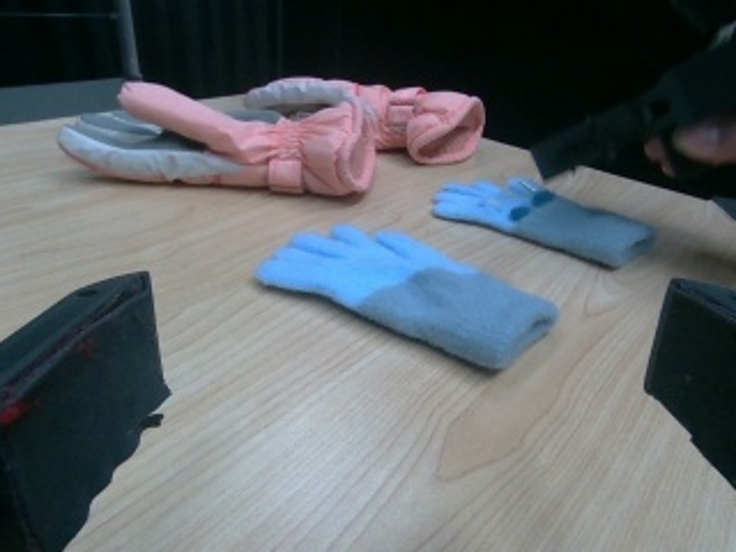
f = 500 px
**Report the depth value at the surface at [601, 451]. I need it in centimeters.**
17.1

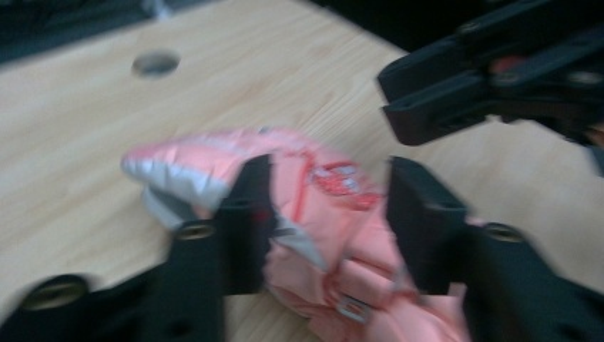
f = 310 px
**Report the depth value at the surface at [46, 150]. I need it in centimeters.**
25.7

